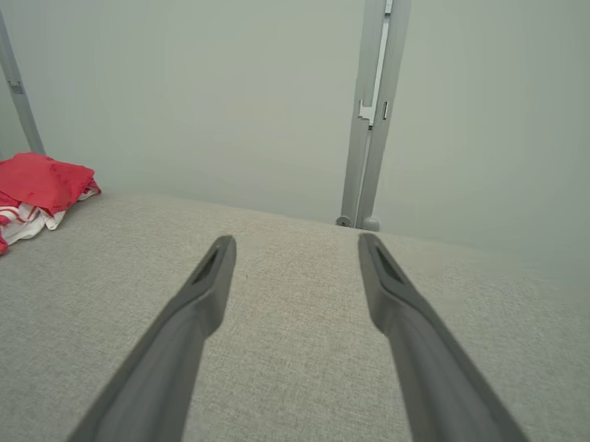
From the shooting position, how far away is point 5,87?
841 millimetres

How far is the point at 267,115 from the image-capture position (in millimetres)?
686

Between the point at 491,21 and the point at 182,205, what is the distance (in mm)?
601

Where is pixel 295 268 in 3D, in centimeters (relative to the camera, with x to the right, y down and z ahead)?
(0.1, 5.2, 33.3)

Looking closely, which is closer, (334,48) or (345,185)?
(334,48)

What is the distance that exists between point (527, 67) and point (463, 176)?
214mm

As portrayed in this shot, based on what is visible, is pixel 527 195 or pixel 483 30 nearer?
pixel 483 30

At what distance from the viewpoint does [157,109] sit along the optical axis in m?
0.76

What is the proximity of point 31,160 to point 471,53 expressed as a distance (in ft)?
2.43

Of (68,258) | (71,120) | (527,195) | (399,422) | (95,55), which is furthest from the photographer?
(71,120)

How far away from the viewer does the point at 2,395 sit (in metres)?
0.20

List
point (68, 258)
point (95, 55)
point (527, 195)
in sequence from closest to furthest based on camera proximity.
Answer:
point (68, 258) → point (527, 195) → point (95, 55)

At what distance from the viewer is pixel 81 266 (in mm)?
317

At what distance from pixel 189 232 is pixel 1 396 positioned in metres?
0.23

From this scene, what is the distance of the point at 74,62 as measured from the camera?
0.76 meters

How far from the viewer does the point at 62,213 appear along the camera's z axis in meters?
0.40

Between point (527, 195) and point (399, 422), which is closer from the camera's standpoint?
point (399, 422)

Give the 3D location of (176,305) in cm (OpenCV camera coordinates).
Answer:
(-3.1, 2.2, 7.9)

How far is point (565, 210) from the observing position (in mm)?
600

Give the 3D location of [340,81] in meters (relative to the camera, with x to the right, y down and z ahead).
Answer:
(0.093, -0.282, 0.615)

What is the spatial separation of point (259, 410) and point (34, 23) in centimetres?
107.7

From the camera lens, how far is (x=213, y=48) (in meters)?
0.65

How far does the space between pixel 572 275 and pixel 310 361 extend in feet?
1.16
